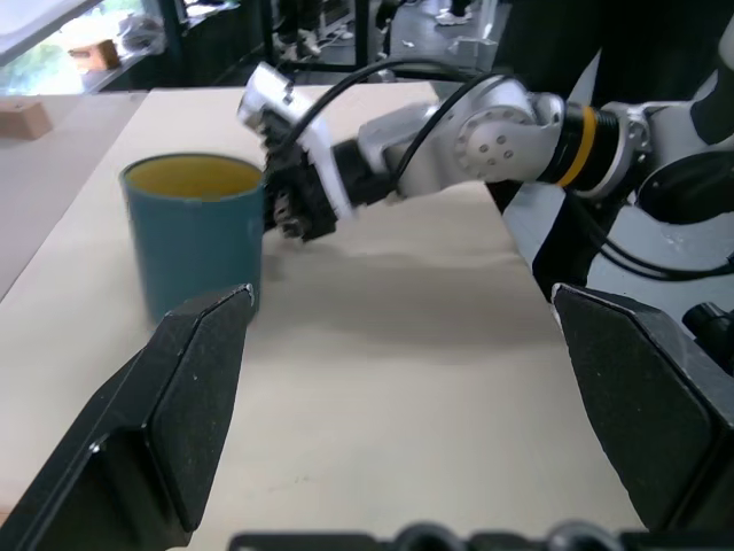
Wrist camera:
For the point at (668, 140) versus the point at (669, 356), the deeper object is the point at (668, 140).
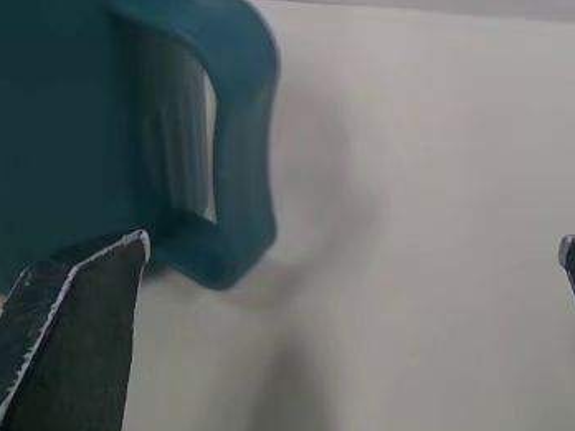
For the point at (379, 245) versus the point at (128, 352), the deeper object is the point at (379, 245).
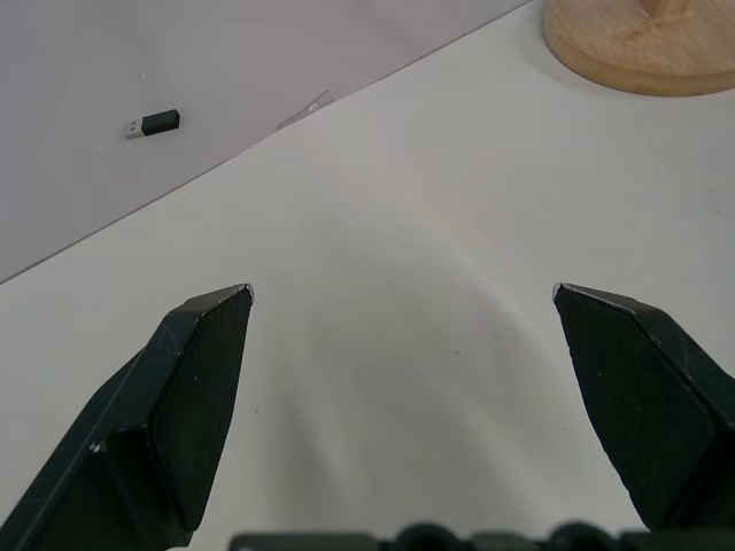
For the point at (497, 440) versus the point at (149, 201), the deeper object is the point at (149, 201).
